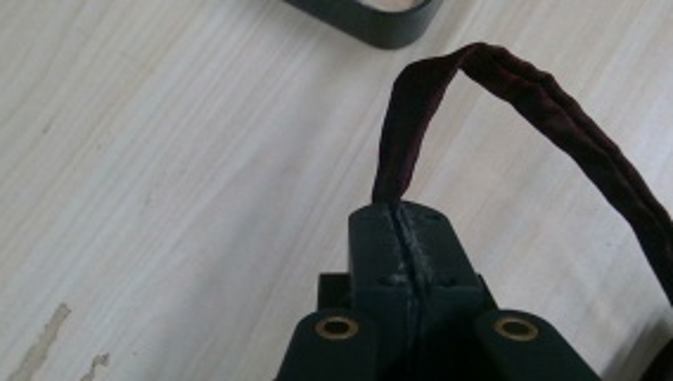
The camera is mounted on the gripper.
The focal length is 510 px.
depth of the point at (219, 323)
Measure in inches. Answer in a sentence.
Measured from the camera, the point at (219, 323) is 8.2in away.

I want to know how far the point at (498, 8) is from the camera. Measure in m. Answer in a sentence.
The depth of the point at (498, 8) is 0.235m.

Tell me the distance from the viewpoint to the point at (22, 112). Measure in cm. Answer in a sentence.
The estimated depth of the point at (22, 112) from the camera is 23.2cm.

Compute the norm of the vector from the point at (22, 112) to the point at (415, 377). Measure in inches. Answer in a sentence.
The segment joining the point at (22, 112) and the point at (415, 377) has a length of 8.9in.

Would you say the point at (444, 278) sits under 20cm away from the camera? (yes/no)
Yes

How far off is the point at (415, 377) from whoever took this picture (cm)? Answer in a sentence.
Seen from the camera, the point at (415, 377) lies at a depth of 8.0cm.

